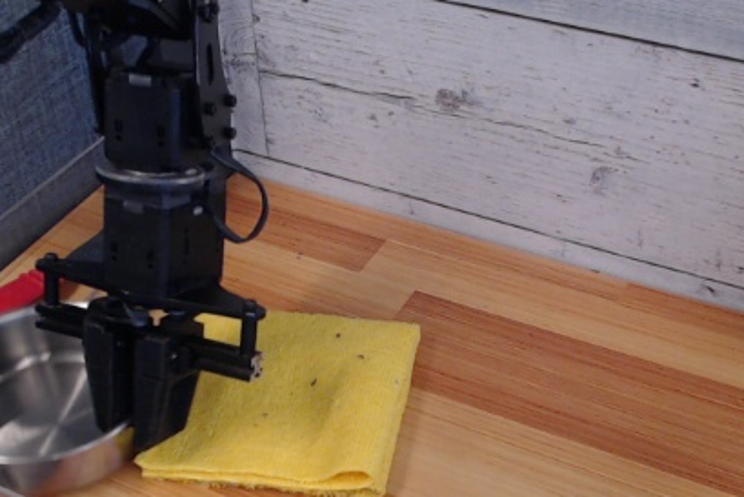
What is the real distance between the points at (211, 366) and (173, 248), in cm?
4.7
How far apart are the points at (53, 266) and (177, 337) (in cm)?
6.2
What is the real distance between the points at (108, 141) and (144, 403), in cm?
10.1
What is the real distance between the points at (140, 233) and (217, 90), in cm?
6.0
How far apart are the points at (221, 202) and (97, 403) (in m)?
0.10
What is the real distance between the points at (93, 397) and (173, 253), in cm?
7.1
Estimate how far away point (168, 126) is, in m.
0.40
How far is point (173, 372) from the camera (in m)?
0.43
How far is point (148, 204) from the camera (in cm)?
40.7
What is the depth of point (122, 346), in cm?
44.2
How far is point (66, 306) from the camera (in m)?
0.45
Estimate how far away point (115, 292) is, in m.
0.42
